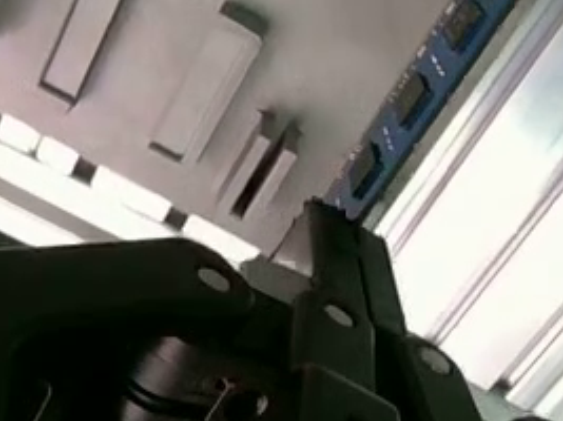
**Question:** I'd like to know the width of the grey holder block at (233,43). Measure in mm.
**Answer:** 18 mm

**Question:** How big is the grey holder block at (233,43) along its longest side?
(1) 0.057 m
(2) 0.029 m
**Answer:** 1

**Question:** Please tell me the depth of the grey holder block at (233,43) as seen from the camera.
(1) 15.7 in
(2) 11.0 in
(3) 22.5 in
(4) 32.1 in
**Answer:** 2

